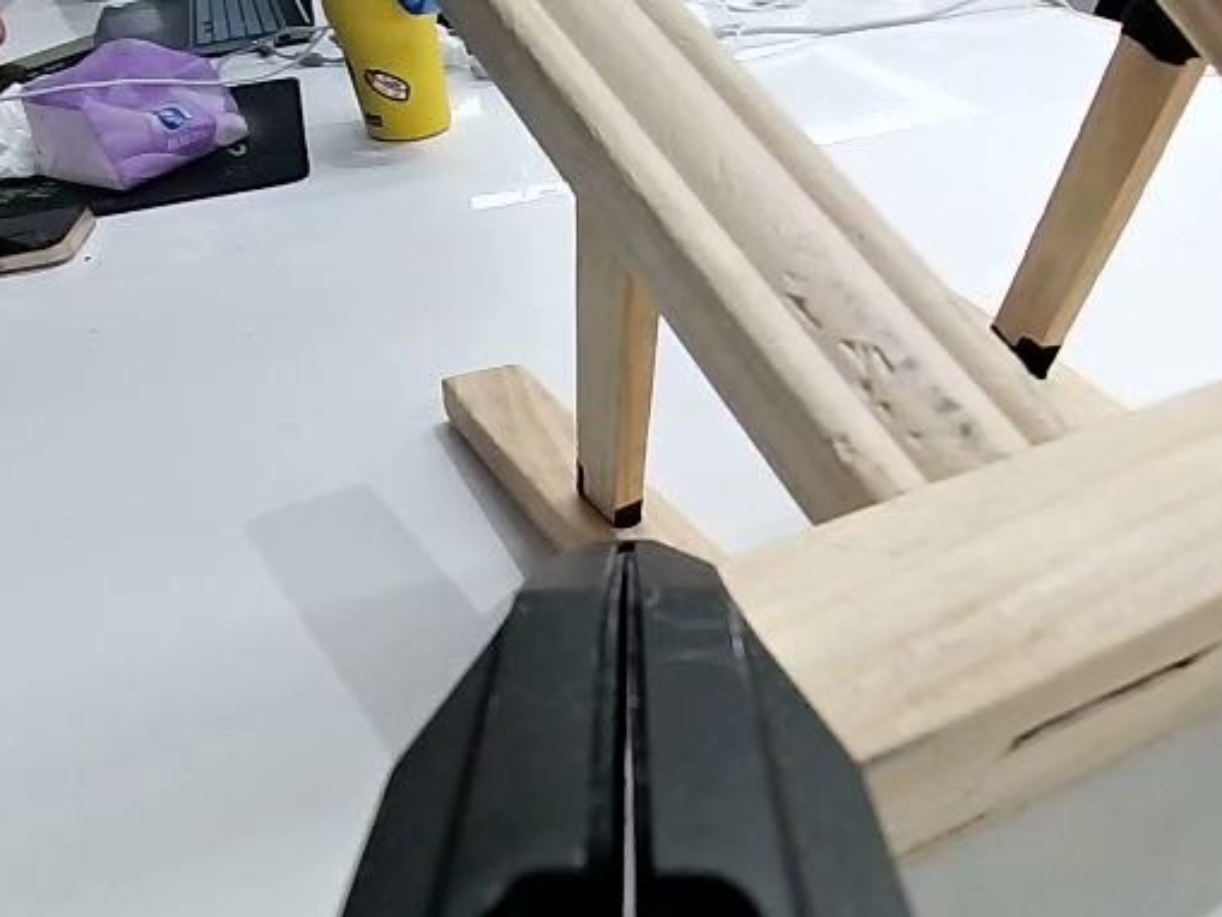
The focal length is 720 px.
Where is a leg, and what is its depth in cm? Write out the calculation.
Pixel: (1143, 94)
Edges: (1057, 187), (1126, 221)
Size in the image = √((1126 - 1057)² + (221 - 187)²) = 77 px
Real size ≈ 2.2 cm
Distance = focal length · real size / size in the image = 720 · 2.2 / 77 = 20.6 cm
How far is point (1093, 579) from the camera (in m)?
0.096
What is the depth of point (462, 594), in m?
0.249
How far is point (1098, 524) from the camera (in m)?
0.100
